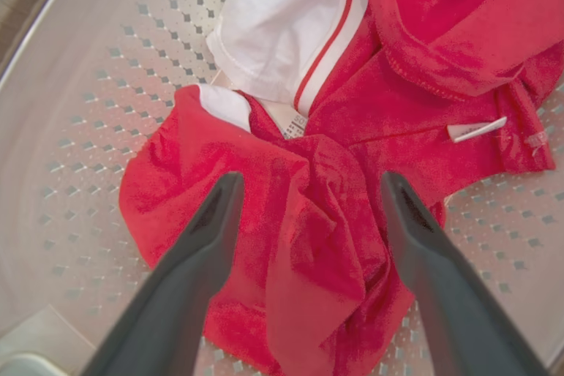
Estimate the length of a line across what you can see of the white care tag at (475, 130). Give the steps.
True size ≈ 2.7 cm
Endpoints: (449, 134), (503, 126)
Size in the image = √((503 − 449)² + (134 − 126)²) = 55 px
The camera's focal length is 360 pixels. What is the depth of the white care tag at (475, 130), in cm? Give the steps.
Depth = focal length × true size ÷ size in the image = 360 × 2.7 ÷ 55 = 17.7 cm
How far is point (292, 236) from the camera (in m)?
0.15
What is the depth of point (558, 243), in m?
0.14
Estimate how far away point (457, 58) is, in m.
0.15
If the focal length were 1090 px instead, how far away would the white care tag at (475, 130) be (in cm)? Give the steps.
Depth = focal length × true size ÷ size in the image = 1090 × 2.7 ÷ 55 = 53.5 cm
